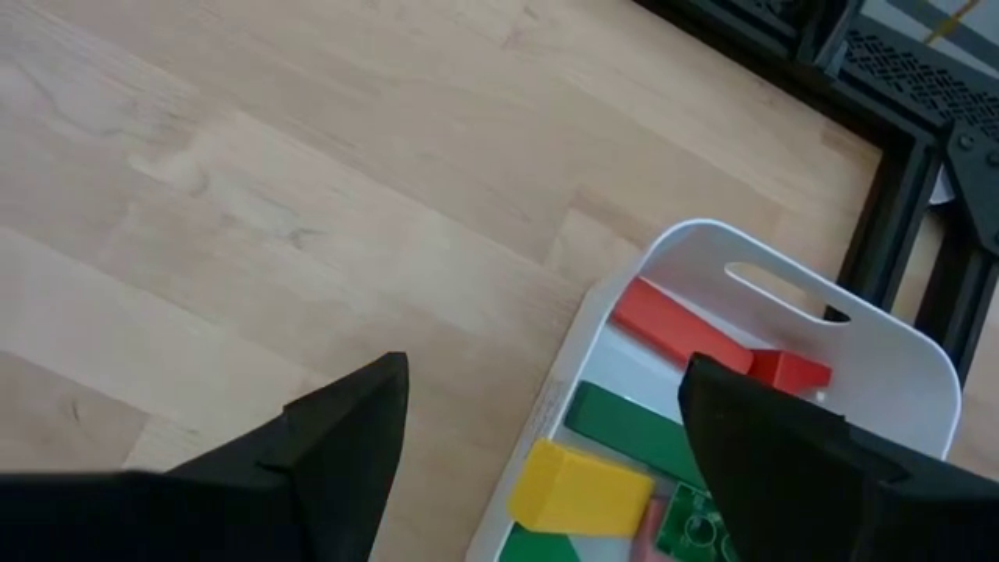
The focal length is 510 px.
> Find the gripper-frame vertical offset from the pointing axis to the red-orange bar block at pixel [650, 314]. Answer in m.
down: 0.044
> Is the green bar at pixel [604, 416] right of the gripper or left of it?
right
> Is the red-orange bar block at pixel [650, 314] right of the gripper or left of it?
right
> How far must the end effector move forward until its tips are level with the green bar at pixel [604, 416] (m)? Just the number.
0.106
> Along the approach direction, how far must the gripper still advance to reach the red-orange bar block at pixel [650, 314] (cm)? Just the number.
12.6
